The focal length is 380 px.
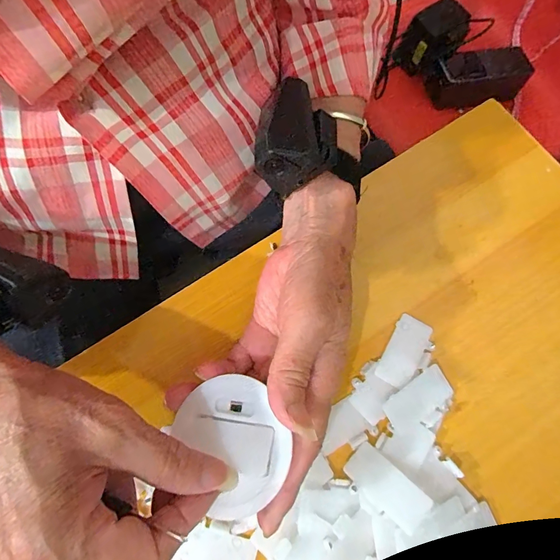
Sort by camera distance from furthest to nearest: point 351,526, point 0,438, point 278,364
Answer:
point 351,526, point 278,364, point 0,438

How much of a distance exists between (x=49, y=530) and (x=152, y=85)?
21.3cm

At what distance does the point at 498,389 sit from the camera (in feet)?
0.841

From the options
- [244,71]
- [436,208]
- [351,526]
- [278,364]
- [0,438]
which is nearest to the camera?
[0,438]

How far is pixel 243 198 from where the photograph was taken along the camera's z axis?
304 millimetres

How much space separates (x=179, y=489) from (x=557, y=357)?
26.0 centimetres

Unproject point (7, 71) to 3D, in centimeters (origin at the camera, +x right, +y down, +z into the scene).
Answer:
(-10.3, -7.9, 14.4)

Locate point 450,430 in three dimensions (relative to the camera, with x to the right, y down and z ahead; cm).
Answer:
(10.9, 9.6, 24.4)

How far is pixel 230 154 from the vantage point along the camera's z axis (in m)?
0.262

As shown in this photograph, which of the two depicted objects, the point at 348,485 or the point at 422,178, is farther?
the point at 422,178

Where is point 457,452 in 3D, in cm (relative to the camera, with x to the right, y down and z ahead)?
(11.1, 10.9, 24.0)

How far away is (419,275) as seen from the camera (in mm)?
273

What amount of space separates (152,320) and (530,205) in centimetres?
29.2

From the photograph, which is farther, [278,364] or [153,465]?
[278,364]

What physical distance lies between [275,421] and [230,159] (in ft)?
0.570

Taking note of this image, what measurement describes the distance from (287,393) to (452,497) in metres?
0.130

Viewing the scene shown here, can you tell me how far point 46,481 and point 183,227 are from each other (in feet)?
0.610

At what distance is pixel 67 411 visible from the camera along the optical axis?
0.158 meters

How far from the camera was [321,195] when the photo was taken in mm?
239

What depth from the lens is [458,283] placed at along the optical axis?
27.4cm

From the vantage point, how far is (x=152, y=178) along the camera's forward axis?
0.245 metres

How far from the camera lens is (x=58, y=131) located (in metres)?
0.208

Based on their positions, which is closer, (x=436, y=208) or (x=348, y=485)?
(x=348, y=485)
